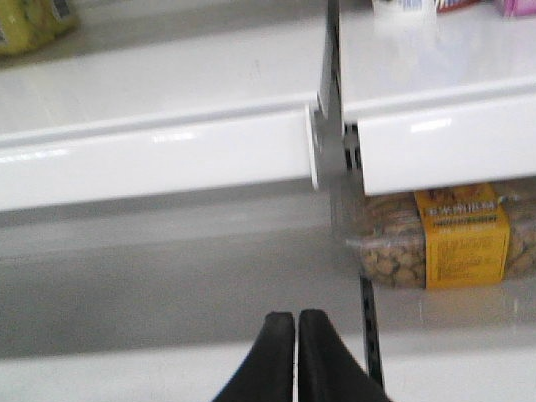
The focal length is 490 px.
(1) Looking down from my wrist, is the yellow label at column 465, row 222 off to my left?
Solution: No.
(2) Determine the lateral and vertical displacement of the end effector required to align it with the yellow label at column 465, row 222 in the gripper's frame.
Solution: Right: 16.1cm / down: 9.2cm.
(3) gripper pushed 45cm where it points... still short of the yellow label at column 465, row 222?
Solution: No.
